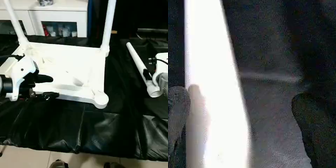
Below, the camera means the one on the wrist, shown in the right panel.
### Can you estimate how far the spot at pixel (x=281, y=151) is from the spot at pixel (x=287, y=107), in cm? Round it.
Approximately 4 cm.

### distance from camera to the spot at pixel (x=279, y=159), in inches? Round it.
Approximately 6 in.

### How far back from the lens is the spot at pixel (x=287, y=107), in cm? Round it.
Approximately 17 cm.

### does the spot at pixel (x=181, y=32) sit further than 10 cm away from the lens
Yes.

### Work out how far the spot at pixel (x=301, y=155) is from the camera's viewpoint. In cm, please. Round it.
Approximately 15 cm.

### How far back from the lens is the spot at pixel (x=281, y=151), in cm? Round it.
Approximately 14 cm.

